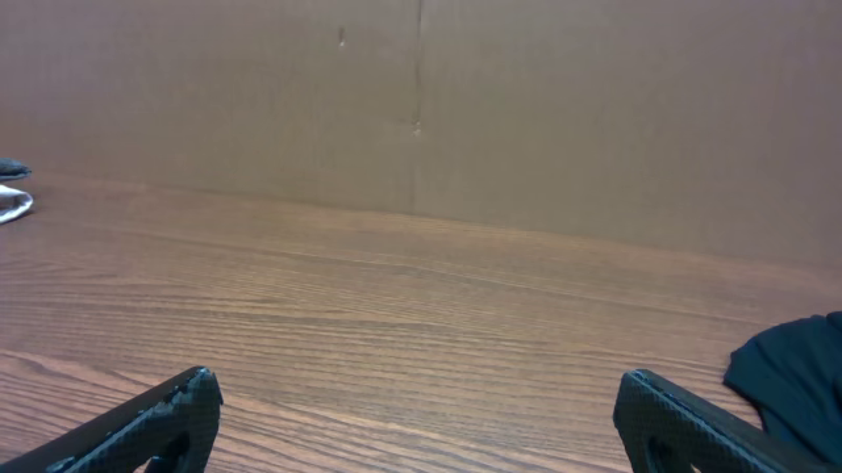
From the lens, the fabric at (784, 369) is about 0.368 m away.
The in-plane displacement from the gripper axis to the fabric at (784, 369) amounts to 0.318 m to the right and 0.189 m down.
